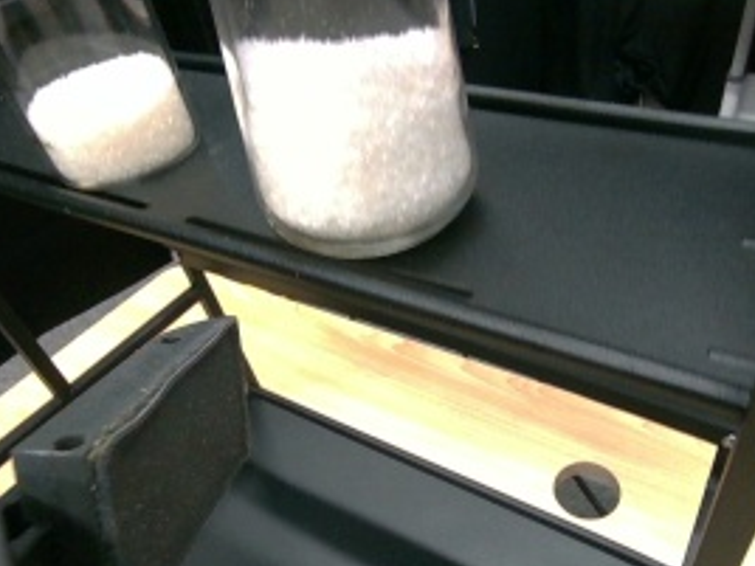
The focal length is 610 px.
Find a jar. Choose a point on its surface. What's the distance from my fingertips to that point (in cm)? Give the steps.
Where the fingertips would meet: pixel (498, 339), depth ≈ 11.2 cm
Jar: pixel (339, 60), depth ≈ 13.3 cm
Ahead = object depth − fingertip depth = 13.3 − 11.2 = 2.1 cm
Right of the fingertips ≈ -3.3 cm
Down from the fingertips ≈ -6.0 cm
Straight-line distance = √(ahead² + right² + down²) = √(2.1² + (-3.3)² + (-6.0)²) = 7.2 cm
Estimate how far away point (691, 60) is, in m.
2.04
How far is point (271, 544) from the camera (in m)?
0.40
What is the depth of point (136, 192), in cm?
20.7
